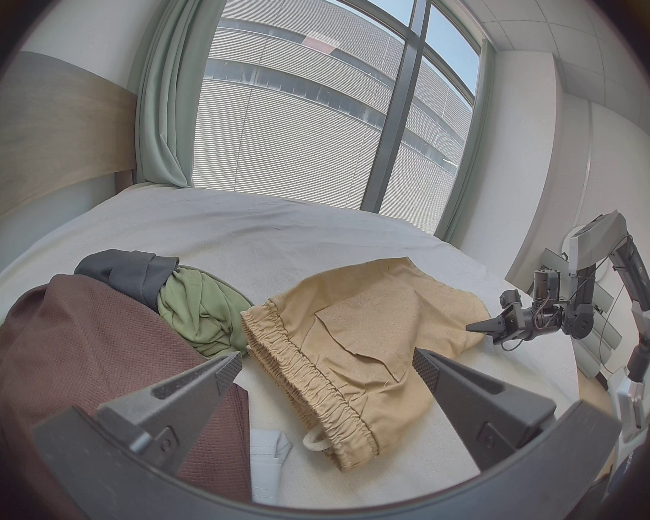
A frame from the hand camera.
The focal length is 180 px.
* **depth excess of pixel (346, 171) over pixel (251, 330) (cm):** 116
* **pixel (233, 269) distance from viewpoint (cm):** 29
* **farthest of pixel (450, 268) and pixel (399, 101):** pixel (399, 101)
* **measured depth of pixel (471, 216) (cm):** 165
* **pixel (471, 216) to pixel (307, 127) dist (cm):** 185
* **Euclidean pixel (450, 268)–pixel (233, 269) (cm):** 73
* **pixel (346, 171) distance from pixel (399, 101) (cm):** 72
